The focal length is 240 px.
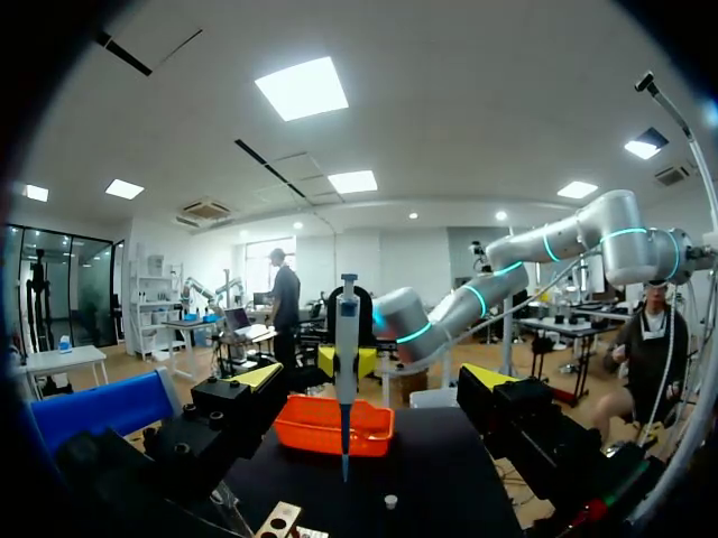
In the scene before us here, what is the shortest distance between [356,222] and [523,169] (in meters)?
3.38

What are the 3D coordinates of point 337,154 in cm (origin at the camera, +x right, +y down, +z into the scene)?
(-37.3, -142.2, 238.9)

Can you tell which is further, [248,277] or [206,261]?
[248,277]

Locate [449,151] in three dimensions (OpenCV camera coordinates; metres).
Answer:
(0.907, -1.483, 2.347)

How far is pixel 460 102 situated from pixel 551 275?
522.8 centimetres

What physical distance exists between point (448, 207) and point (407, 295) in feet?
13.09

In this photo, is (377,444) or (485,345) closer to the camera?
(377,444)

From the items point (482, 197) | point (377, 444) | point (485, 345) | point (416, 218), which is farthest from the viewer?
point (416, 218)

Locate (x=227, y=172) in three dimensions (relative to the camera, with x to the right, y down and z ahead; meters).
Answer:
(-1.759, -1.337, 2.320)

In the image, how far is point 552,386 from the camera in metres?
1.87

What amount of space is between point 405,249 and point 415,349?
4.98 meters

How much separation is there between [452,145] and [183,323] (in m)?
3.96

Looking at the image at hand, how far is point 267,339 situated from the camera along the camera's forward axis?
1.97 meters

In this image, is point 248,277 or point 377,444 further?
point 248,277

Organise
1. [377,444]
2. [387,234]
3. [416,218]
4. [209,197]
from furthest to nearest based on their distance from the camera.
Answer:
[387,234] > [416,218] > [209,197] > [377,444]

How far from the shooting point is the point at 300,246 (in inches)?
219.31

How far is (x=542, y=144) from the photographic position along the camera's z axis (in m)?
1.82

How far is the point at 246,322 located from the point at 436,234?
4.45 meters

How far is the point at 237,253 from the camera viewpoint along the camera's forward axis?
5.75 metres

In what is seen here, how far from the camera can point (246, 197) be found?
3201 millimetres

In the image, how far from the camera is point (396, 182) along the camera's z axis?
322.3 centimetres

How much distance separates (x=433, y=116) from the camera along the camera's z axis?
172.9cm

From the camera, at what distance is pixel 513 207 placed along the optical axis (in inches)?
148.46
